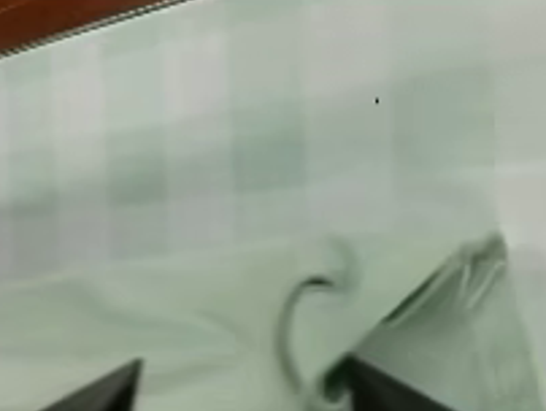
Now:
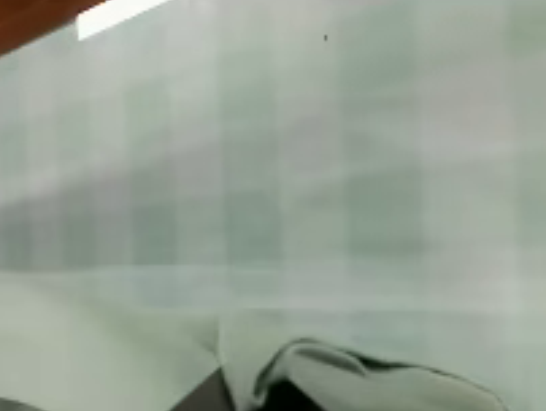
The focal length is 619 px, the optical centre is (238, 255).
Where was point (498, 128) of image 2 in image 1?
out of view
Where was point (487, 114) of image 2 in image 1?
out of view
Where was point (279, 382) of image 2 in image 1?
on the gripper
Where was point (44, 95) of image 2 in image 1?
[2, 149]
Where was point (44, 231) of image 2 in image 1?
[2, 309]
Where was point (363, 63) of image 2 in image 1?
[432, 155]
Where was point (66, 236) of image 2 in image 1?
[32, 318]
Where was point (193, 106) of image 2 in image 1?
[205, 182]
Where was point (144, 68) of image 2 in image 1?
[138, 130]
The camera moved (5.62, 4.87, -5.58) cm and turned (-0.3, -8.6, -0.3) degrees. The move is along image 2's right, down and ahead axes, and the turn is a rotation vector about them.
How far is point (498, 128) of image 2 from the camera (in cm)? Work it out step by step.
In image 1: out of view, so can't triangulate
Estimated depth ≈ 25.4 cm
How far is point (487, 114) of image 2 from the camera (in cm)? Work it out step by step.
In image 1: out of view, so can't triangulate
Estimated depth ≈ 25.7 cm
